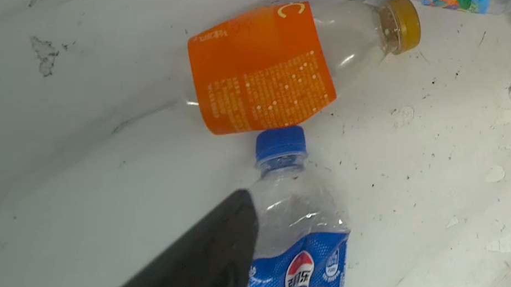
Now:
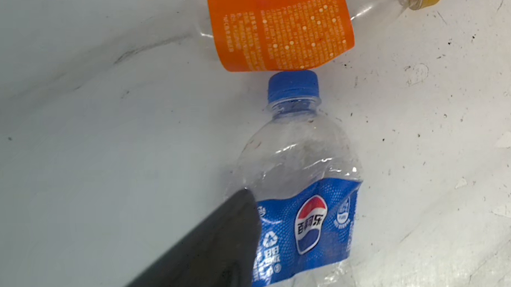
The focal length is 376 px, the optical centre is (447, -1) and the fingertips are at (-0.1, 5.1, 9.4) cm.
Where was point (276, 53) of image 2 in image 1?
[260, 114]
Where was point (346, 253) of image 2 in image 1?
out of view
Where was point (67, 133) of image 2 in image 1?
[66, 207]
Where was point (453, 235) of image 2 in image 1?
[447, 275]
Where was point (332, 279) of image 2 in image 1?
out of view
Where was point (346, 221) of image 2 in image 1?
[336, 273]
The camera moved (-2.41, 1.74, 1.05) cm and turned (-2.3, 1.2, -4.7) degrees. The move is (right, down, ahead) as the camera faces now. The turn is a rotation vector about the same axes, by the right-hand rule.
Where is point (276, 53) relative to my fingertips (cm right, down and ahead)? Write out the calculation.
Same point in image 1: (260, 114)
Lens distortion: small
Corrected for the turn = (260, 114) rotated by (2.3, -1.2, 4.7) degrees = (244, 83)
Shift in x = 244 − 276 = -32 px
Pixels from centre = 244 − 447 = -203 px
Depth = (focal length × move right − pixels from centre × move ahead) / shift = (376 × (-2.41) − (-203) × 1.05) / (-32) = (-906.16 − (-213.15)) / (-32) = -693.01 / (-32) = 21.7 cm
Right of the camera ≈ -9.8 cm
Down from the camera ≈ 2.9 cm
Offset = (right, down, depth) − fingertips = (-9.8, 2.9, 21.7) − (-0.1, 5.1, 9.4) = (-9.7, -2.2, 12.3) cm
Between the fingers? no
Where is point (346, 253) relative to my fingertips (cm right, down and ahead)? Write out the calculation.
Same point in image 1: out of view, so can't triangulate
Estimated depth ≈ 21.9 cm
Right of the camera ≈ -5.9 cm
Down from the camera ≈ 13.8 cm
Offset = (right, down, depth) − fingertips = (-5.9, 13.8, 21.9) − (-0.1, 5.1, 9.4) = (-5.8, 8.7, 12.5) cm
Between the fingers? no
